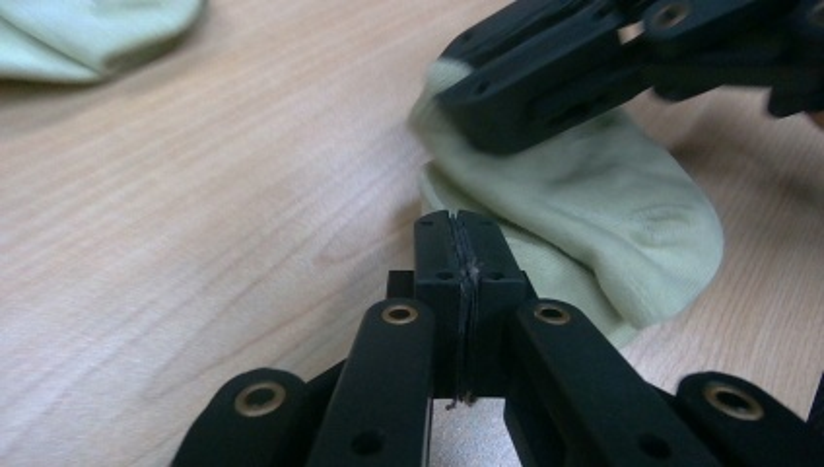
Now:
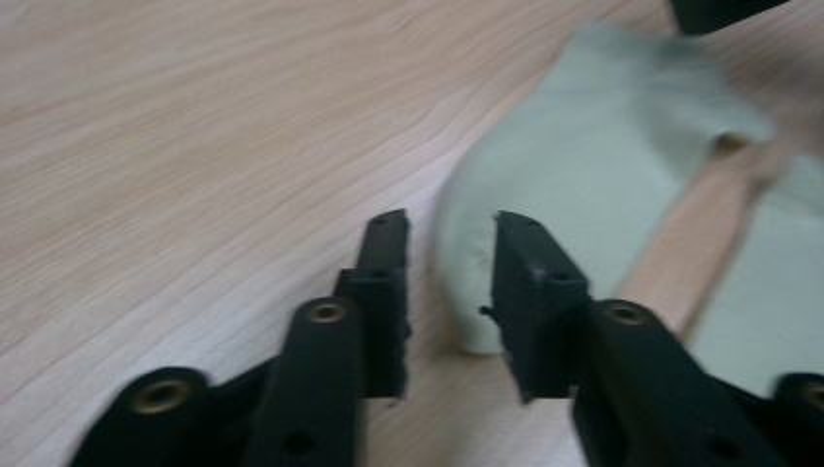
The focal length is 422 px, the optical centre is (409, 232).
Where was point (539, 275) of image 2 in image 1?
on the gripper
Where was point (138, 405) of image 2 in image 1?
on the gripper
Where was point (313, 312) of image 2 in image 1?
on the gripper
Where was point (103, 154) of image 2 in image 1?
out of view
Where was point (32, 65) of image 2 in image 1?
out of view
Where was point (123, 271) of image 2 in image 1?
out of view
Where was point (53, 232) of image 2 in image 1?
out of view
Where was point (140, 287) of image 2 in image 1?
out of view
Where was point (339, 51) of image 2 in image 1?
out of view
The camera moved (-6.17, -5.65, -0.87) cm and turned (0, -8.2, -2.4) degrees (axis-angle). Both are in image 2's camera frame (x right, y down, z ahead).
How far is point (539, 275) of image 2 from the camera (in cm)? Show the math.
In image 1: it moves with the camera, so can't triangulate
Depth by eye ≈ 7.6 cm
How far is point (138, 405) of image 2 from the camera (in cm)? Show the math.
In image 1: it moves with the camera, so can't triangulate
Depth by eye ≈ 5.7 cm
